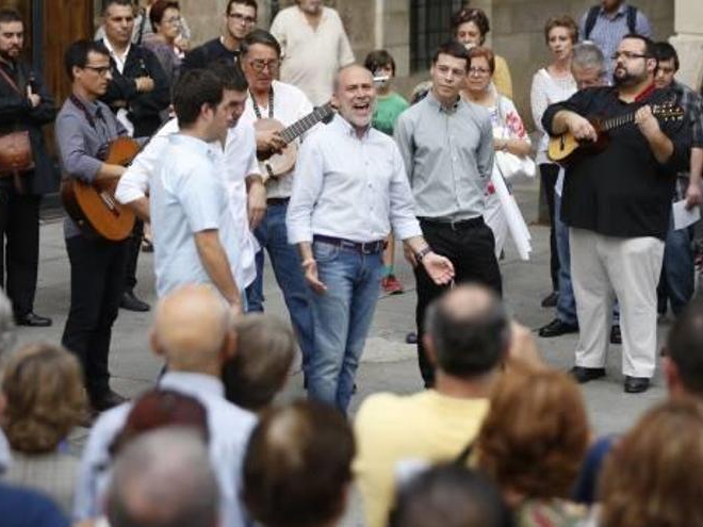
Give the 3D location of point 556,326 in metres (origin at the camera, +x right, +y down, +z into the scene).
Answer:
(1.21, 0.37, 10.76)

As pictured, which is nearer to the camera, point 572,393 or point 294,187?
point 572,393

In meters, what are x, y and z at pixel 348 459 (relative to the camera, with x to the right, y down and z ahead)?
(-0.01, 0.42, 3.87)

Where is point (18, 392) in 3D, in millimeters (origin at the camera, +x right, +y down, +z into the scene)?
(-844, 327, 4625)

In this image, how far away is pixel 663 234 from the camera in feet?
30.0

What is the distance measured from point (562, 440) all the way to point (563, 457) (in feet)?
0.13

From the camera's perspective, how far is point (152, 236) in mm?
7348

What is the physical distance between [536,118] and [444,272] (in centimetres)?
347

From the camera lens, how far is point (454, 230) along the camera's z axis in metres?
8.88

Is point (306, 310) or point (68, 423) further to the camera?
point (306, 310)

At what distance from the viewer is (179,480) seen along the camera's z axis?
326 centimetres

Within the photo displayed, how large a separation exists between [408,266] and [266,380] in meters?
7.99

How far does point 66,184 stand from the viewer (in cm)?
888

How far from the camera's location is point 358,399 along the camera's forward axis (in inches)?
359

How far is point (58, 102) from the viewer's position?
49.1 ft

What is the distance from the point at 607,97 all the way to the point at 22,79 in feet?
11.5

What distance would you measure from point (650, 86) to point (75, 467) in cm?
523

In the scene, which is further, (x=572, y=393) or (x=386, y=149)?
(x=386, y=149)

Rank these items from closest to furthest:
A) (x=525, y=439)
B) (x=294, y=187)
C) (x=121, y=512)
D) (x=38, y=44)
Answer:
(x=121, y=512), (x=525, y=439), (x=294, y=187), (x=38, y=44)

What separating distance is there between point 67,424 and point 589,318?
17.0ft

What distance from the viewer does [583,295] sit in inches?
372

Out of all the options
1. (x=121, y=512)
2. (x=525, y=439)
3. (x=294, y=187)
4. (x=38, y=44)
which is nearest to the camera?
(x=121, y=512)

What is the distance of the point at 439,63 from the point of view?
8.86m
